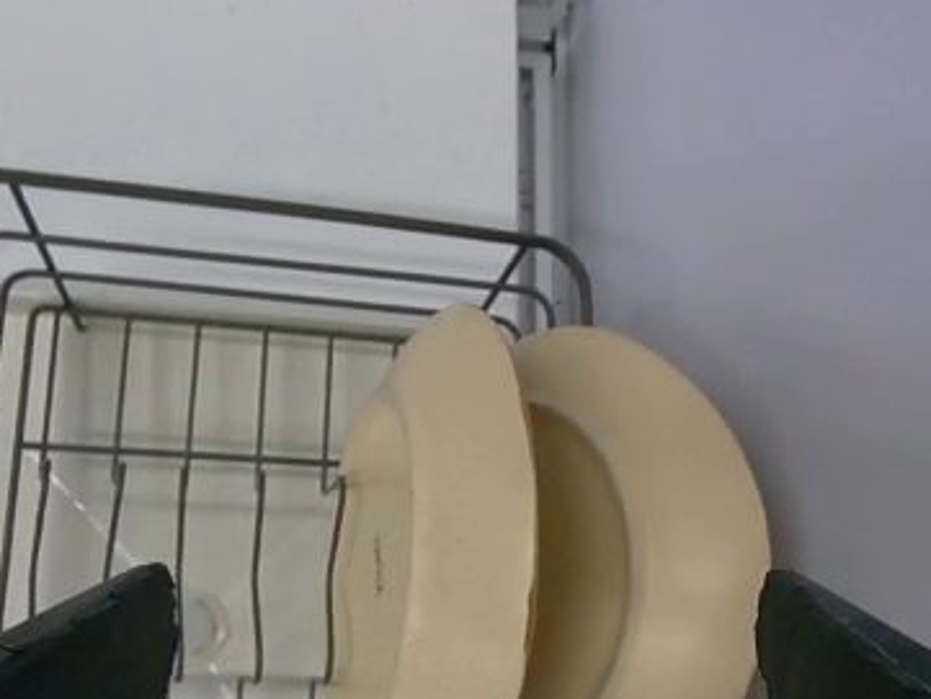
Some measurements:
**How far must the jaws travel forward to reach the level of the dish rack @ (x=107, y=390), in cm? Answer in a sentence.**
The along-axis distance from the fingertips to the dish rack @ (x=107, y=390) works out to 24.2 centimetres.

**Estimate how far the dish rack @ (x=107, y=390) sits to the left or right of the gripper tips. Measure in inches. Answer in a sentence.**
With respect to the gripper tips, the lateral displacement of the dish rack @ (x=107, y=390) is 6.9 inches left.

